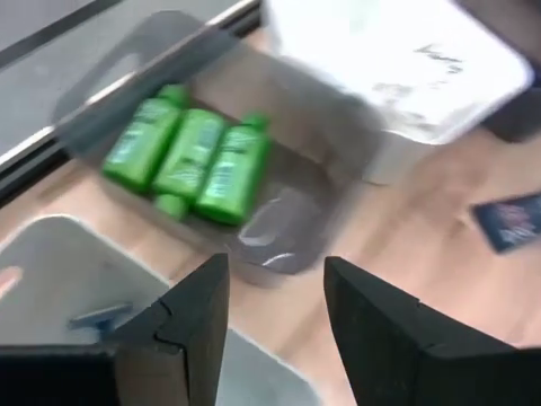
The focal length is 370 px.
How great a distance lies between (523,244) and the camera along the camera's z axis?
327 millimetres

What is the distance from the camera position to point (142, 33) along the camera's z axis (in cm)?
26.8

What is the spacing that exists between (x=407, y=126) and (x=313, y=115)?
0.069 metres

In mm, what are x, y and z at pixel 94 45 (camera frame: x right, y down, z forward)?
(-679, -606, 1357)

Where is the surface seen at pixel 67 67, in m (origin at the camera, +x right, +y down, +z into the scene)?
(-0.753, -0.503, 1.296)

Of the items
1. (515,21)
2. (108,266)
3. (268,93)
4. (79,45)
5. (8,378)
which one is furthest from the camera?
(79,45)

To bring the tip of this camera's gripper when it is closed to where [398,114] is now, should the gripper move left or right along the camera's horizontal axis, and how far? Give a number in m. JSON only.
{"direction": "right", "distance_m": 0.088}

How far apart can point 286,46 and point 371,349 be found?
276 mm

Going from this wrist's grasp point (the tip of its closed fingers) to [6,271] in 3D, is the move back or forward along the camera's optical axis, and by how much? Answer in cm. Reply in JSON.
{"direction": "forward", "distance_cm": 7.7}

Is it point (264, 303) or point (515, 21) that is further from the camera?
point (515, 21)

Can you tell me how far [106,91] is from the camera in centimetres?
26.3

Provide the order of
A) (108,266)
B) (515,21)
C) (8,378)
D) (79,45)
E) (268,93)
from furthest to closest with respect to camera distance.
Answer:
(79,45)
(515,21)
(268,93)
(108,266)
(8,378)

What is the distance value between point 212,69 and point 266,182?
104mm

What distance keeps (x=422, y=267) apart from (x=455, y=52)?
0.175m

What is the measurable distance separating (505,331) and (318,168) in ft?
0.636

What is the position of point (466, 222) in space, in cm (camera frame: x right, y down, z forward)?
(16.9, 1.7, 32.8)

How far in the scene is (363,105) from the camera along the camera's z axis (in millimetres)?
262

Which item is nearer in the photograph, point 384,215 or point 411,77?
point 411,77

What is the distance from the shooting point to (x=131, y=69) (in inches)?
10.82

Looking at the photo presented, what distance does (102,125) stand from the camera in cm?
27.5

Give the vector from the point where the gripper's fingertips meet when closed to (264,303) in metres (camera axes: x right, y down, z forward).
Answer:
(-0.007, 0.055, 0.162)

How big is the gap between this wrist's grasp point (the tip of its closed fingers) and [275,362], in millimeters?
97

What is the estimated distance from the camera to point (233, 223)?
276mm

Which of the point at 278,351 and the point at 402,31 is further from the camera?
the point at 402,31

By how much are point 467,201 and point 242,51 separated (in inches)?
9.26

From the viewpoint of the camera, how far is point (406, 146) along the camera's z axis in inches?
10.54

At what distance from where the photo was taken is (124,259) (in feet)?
0.653
